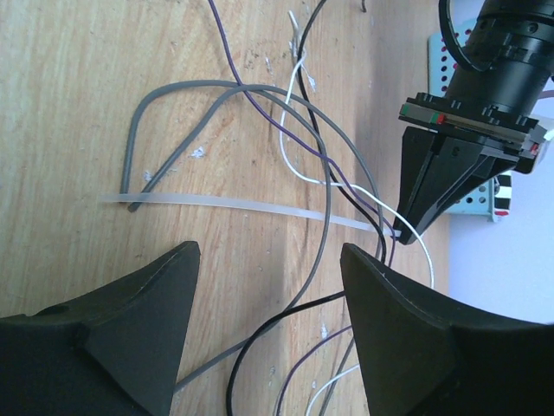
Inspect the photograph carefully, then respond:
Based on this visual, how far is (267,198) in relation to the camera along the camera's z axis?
20.1cm

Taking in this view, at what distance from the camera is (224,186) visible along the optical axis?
173 mm

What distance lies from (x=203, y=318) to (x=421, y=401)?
11.3 centimetres

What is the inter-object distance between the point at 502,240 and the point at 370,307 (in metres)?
0.624

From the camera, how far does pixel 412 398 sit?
76mm

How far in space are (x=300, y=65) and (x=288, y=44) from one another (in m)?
0.016

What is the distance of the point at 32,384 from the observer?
5.2 centimetres

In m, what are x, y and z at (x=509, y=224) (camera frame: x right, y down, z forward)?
(0.411, 0.025, 0.602)

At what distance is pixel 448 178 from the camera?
22.2 centimetres

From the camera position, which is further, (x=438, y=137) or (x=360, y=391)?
(x=360, y=391)

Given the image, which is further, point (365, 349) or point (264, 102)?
point (264, 102)

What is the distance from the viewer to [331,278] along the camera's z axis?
265mm

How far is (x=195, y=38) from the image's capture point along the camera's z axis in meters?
0.158

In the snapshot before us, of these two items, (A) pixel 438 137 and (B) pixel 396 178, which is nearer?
(A) pixel 438 137

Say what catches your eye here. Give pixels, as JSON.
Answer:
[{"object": "black wire", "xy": [301, 84]}, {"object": "translucent zip tie", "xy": [224, 204]}]

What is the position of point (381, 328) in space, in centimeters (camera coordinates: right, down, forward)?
(2.9, 3.4, 9.6)

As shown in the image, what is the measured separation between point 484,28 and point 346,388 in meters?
0.288

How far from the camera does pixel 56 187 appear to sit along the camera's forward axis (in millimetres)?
112
